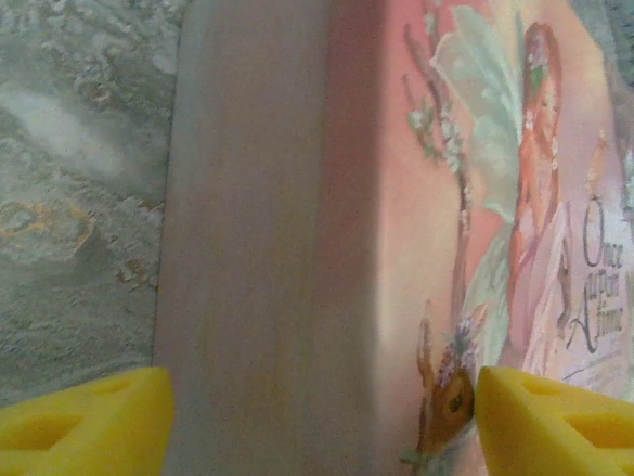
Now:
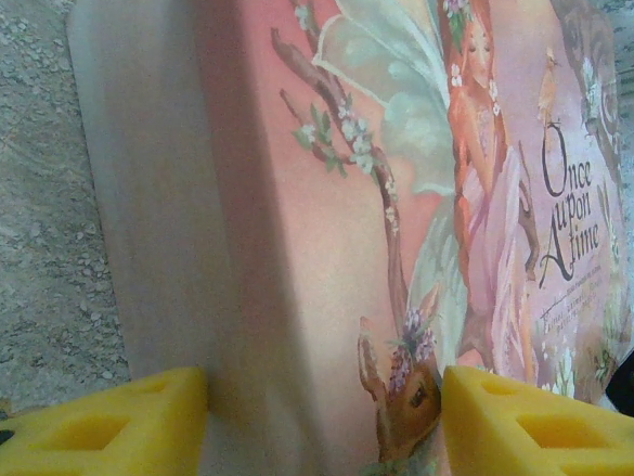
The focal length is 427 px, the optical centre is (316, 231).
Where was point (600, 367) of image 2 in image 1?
out of view
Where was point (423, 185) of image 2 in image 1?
moved
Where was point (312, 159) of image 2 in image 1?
moved
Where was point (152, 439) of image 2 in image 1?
on the gripper
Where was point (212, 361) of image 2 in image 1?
moved
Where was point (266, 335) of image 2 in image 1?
moved
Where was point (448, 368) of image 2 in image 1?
moved
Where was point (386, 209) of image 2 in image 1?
moved
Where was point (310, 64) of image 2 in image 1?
moved
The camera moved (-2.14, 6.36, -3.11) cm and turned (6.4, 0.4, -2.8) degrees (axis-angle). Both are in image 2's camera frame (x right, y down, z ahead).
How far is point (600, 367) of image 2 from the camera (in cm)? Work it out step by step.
In image 1: out of view, so can't triangulate
Depth: about 19.2 cm
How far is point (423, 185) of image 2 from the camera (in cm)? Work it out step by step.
In image 1: it moved, so can't triangulate
Depth: about 9.1 cm
